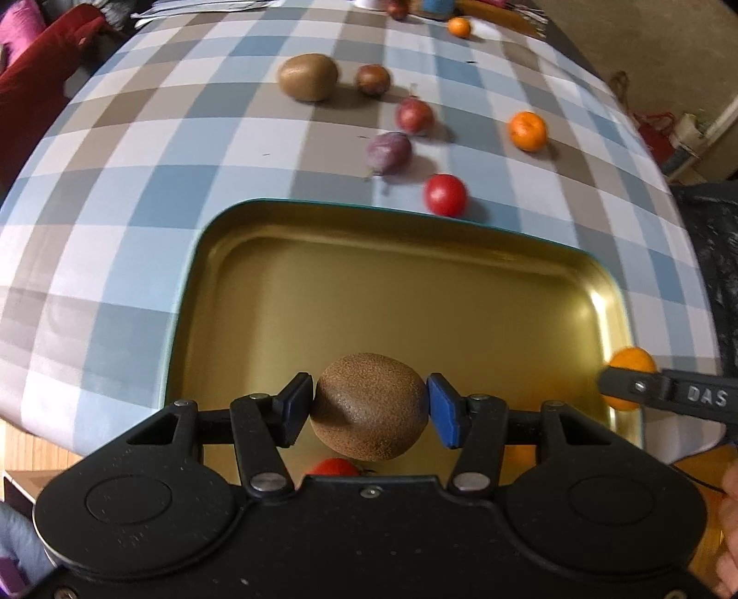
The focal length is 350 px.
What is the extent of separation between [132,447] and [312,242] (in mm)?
183

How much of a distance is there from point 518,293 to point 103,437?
0.311m

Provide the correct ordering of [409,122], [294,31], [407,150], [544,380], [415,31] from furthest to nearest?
[415,31] > [294,31] > [409,122] > [407,150] > [544,380]

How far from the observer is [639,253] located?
29.6cm

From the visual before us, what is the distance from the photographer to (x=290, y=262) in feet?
0.724

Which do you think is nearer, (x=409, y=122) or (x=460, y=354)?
(x=460, y=354)

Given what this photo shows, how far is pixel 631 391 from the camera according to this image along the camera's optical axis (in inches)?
6.03

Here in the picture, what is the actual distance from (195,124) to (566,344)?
375mm

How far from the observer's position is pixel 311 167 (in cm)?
25.9

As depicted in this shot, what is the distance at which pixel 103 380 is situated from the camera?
173 millimetres

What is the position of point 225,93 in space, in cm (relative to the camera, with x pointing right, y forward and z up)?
(-15.1, 28.4, 21.2)

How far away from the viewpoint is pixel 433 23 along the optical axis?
1.387 ft

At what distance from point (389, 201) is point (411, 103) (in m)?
0.100

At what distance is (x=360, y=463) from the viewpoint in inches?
7.22

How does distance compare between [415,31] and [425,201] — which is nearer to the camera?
[425,201]

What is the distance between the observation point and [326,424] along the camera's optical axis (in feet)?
0.442

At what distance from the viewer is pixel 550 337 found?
234 millimetres

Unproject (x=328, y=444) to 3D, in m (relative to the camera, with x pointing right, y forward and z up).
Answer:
(-0.019, 0.139, -0.062)

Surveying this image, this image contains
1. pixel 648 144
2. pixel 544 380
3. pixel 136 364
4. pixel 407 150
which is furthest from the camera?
pixel 648 144

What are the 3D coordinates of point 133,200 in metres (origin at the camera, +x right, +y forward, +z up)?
(-0.195, 0.225, 0.082)

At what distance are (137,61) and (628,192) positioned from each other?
2.230 feet

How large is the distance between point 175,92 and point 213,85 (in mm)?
44

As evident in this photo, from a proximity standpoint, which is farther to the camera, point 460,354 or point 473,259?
point 473,259
